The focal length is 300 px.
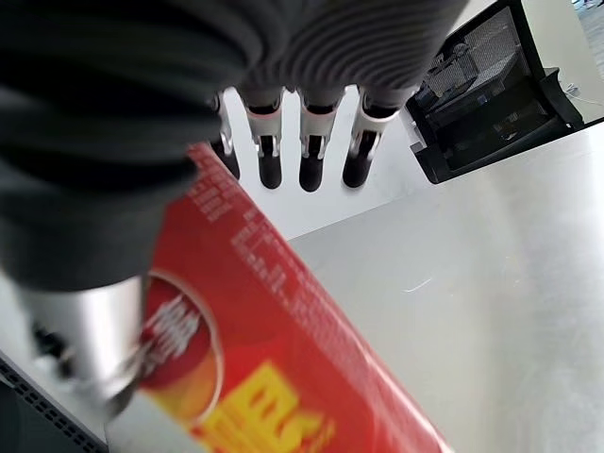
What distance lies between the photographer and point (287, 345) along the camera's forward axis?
9.1cm

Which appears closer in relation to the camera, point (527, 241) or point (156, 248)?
point (156, 248)

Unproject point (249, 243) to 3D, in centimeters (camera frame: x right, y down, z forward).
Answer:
(-1.3, 0.1, 9.8)

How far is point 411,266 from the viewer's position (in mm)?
365

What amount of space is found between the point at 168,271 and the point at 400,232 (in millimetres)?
393

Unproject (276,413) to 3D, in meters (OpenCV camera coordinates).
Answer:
(-0.003, 0.050, 0.087)

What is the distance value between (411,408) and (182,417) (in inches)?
3.17

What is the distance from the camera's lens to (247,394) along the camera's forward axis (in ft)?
0.281

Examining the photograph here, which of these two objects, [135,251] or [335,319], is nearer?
[135,251]

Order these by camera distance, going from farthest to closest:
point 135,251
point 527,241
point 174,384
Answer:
point 527,241, point 174,384, point 135,251

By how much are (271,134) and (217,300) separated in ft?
0.339

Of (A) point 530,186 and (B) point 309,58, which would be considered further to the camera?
(A) point 530,186

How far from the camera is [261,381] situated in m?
0.087

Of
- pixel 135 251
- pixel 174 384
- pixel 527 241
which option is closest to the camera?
pixel 135 251

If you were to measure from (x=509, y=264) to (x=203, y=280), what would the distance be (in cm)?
30.6

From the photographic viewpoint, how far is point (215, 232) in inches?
3.72

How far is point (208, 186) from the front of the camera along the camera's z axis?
99 millimetres

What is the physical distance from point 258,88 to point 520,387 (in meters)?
0.269

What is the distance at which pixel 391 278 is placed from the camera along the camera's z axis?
37.0 centimetres

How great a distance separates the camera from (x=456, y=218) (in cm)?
37.9

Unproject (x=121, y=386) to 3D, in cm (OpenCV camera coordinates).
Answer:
(-3.9, 3.4, 7.0)

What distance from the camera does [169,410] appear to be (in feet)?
0.273

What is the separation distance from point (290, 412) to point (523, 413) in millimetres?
216
